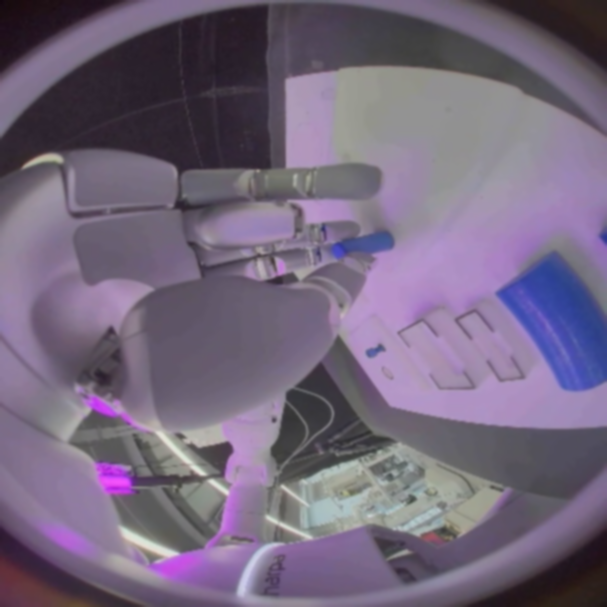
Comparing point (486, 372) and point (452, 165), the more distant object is point (486, 372).
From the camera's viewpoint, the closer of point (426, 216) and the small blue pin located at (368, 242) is point (426, 216).
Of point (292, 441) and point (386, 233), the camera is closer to point (386, 233).
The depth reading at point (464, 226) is 81 millimeters.
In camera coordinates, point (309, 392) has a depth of 660 millimeters.
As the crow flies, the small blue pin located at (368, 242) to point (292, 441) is 830 millimeters.
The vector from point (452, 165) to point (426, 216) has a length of 38 millimeters.
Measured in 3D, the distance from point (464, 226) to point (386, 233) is 50 millimeters.
